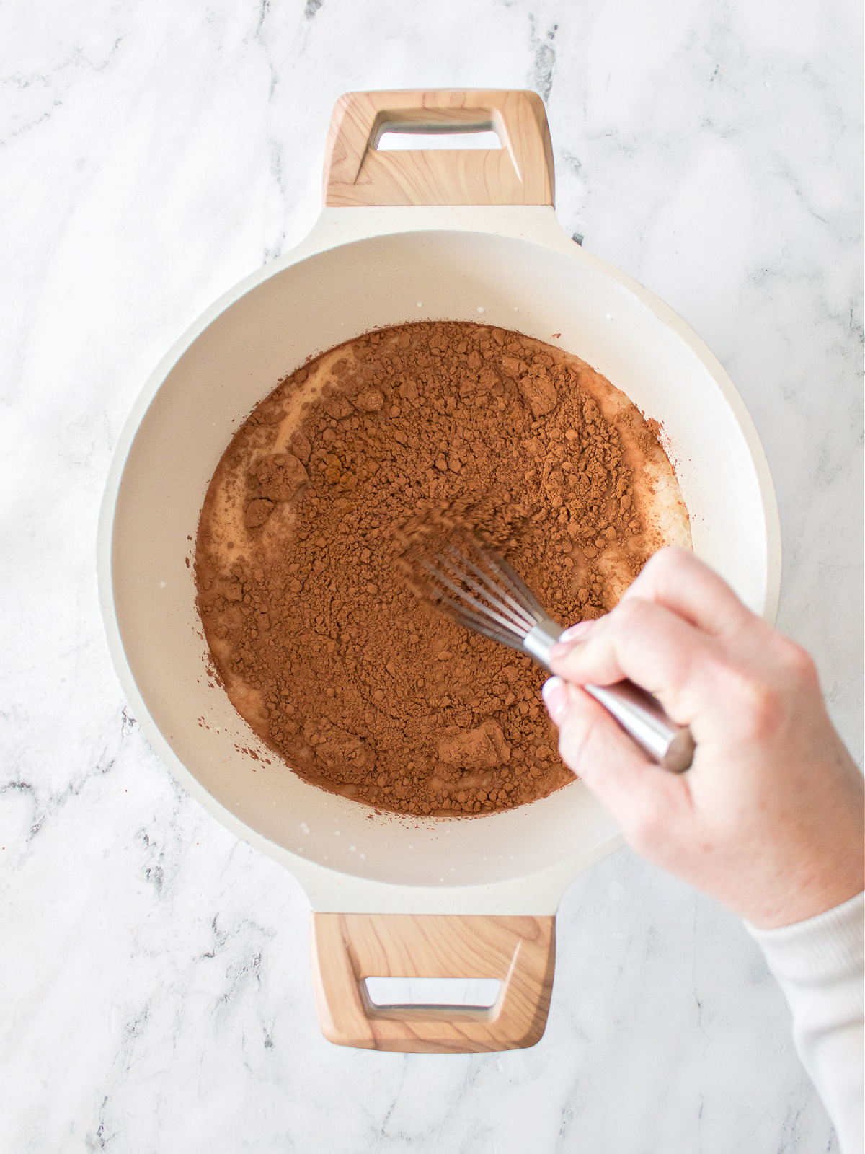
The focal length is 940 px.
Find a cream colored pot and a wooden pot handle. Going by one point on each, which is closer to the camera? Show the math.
Cream colored pot: at (176, 459), depth ≈ 38.0 cm
Wooden pot handle: at (432, 959), depth ≈ 33.5 cm
Depths: 33.5 < 38.0
Closer to the camera: wooden pot handle
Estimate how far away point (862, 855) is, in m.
0.288
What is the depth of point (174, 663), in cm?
37.5
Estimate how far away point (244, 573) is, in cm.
40.0
